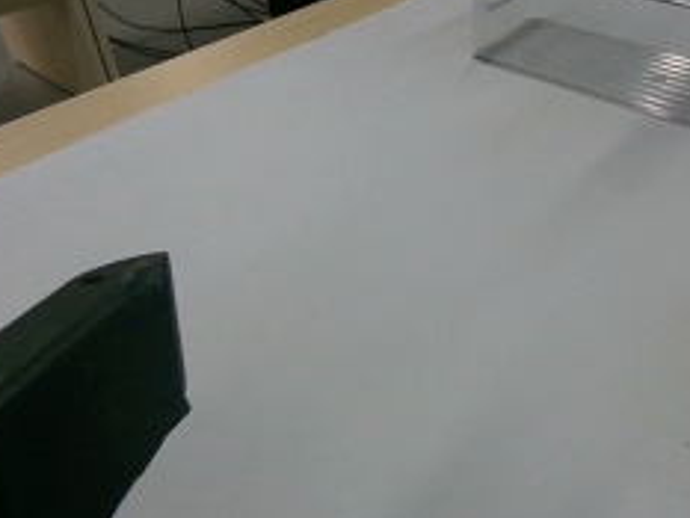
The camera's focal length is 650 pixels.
Say the depth of pixel (448, 211). Use a full sentence.

Pixel (448, 211) sits 324 millimeters from the camera.

Say the depth of pixel (339, 60). Use a full sentence.

Pixel (339, 60) sits 465 millimeters from the camera.

Say the depth of pixel (513, 211). Use a full sentence.

Pixel (513, 211) sits 320 millimeters from the camera.

Say the depth of pixel (688, 217). Use a full sentence.

Pixel (688, 217) sits 305 millimeters from the camera.

Say the depth of pixel (513, 1). Use a full sentence.

Pixel (513, 1) sits 419 millimeters from the camera.

Say the depth of pixel (682, 116). Use a full sentence.

Pixel (682, 116) sits 369 millimeters from the camera.

Estimate the distance that separates pixel (448, 211) and pixel (1, 93). Use a full sentence.

The distance of pixel (448, 211) from pixel (1, 93) is about 1994 millimeters.

quick q: pixel (1, 93) under 950 millimeters from the cam?

No.

